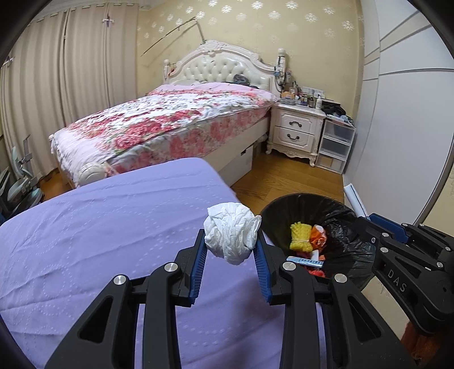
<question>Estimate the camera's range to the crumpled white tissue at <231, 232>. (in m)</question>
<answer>0.10 m</answer>
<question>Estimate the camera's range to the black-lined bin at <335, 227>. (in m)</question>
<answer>0.37 m</answer>
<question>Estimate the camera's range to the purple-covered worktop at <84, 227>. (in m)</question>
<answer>0.21 m</answer>
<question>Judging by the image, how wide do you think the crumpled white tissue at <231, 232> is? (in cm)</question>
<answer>3 cm</answer>
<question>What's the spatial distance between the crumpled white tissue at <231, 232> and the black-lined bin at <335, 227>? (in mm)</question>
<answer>377 mm</answer>
